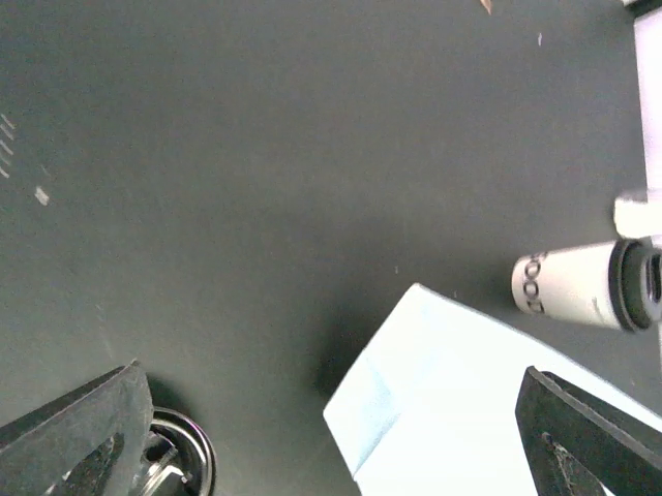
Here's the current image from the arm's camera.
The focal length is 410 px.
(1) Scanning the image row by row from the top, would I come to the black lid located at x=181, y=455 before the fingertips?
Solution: No.
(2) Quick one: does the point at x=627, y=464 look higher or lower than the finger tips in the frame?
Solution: Lower.
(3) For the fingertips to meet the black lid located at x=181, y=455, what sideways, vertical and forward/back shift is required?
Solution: Left 90 millimetres, down 138 millimetres, forward 87 millimetres.
